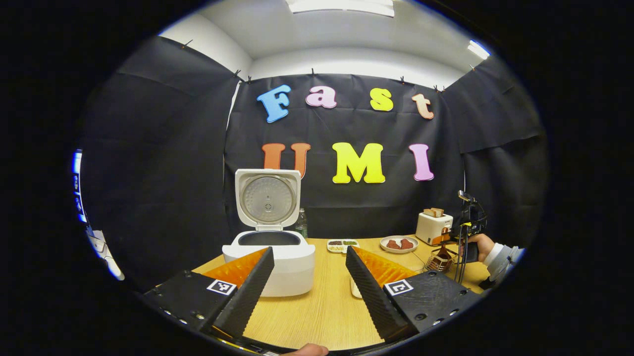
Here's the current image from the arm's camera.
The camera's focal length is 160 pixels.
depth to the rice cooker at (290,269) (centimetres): 28.5
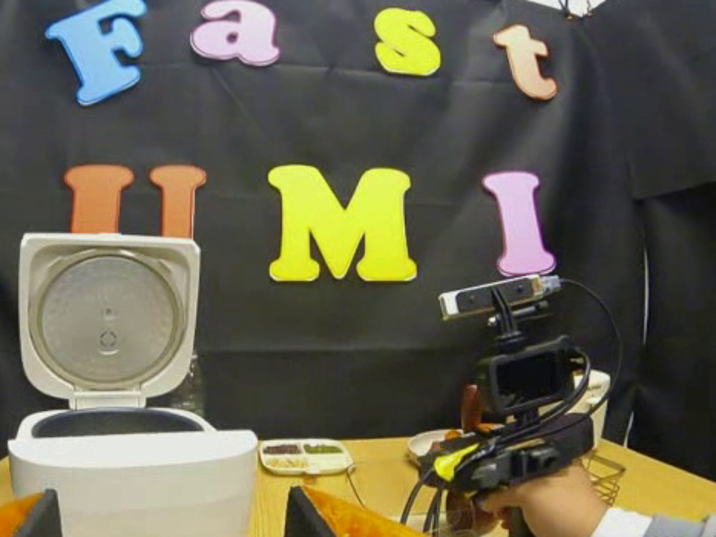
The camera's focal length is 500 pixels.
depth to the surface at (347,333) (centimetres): 102.8
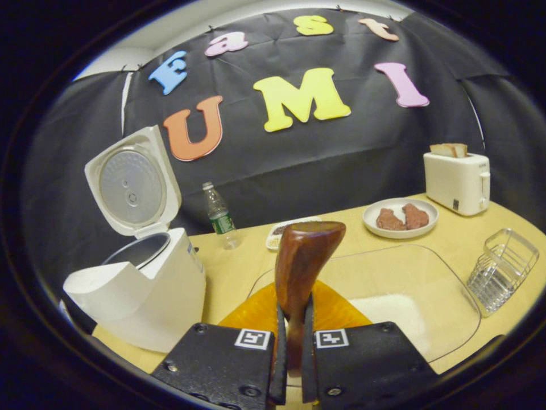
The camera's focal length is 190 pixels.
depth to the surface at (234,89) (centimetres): 62.3
